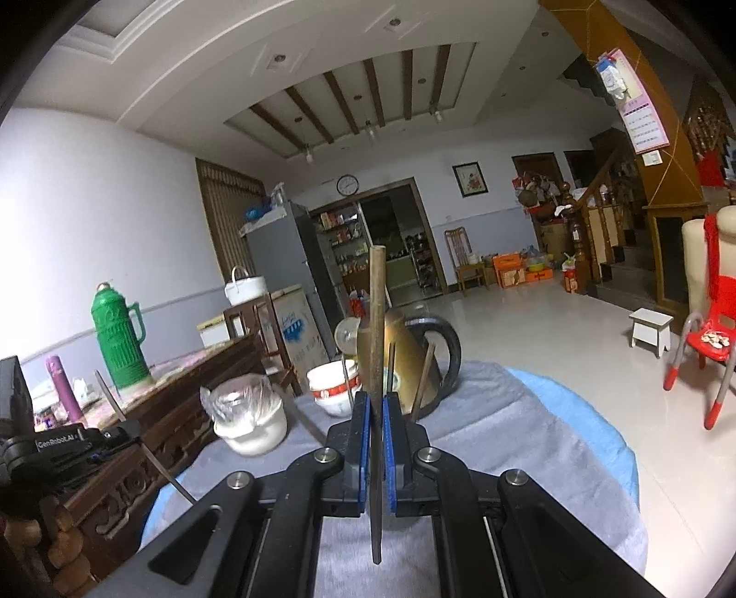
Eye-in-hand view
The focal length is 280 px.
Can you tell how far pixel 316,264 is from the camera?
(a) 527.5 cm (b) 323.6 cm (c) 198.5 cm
b

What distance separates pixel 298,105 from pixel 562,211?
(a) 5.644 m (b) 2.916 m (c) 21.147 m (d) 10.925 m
b

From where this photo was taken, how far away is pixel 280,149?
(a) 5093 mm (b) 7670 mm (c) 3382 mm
c

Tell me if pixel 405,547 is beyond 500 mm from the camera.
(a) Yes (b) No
b

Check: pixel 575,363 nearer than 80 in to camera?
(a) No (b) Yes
b

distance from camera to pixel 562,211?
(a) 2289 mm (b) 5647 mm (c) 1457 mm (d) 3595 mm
a

